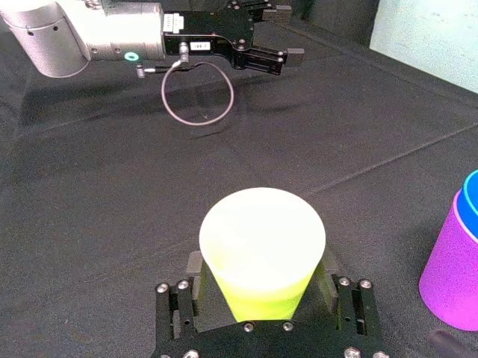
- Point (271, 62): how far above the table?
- about 8.3 cm
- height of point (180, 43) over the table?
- about 10.2 cm
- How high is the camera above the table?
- about 20.4 cm
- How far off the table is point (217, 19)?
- about 11.6 cm
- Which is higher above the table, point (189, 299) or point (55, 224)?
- point (189, 299)
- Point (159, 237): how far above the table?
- about 0.0 cm
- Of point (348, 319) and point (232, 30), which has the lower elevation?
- point (348, 319)
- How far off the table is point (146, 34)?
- about 11.5 cm
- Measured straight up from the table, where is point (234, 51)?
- about 9.5 cm
